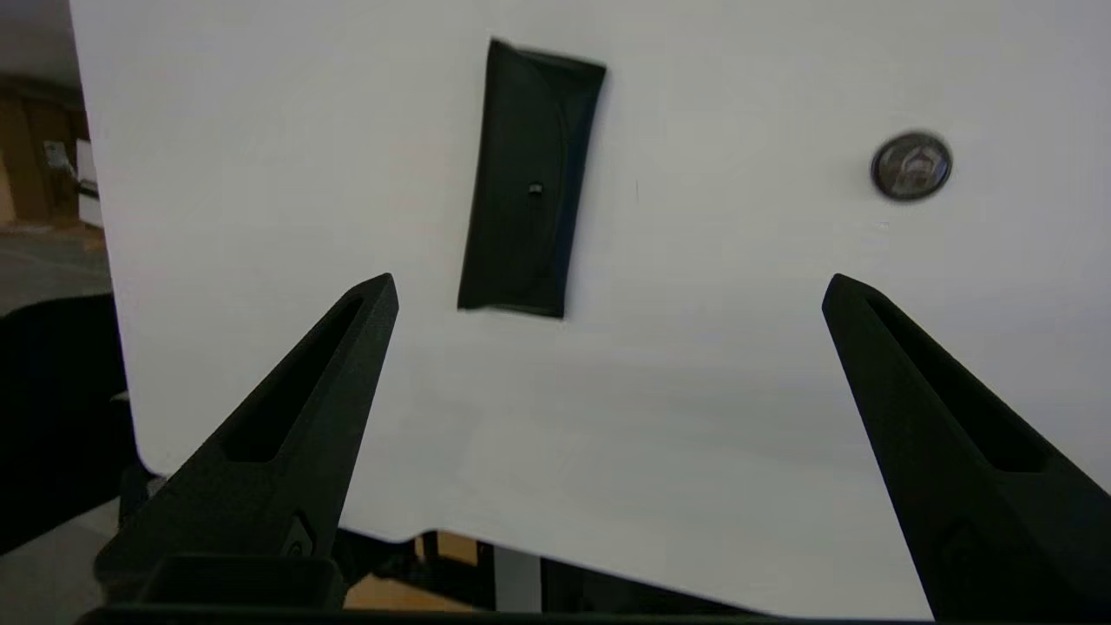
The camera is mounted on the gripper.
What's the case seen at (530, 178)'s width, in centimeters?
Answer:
Approximately 6.7 centimeters.
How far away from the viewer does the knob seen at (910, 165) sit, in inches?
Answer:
I'd say 11.4 inches.
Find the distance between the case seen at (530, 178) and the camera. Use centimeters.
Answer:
The case seen at (530, 178) sits about 35.1 centimeters away.
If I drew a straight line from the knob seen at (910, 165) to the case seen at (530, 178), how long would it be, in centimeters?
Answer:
It comes to 21.0 centimeters.
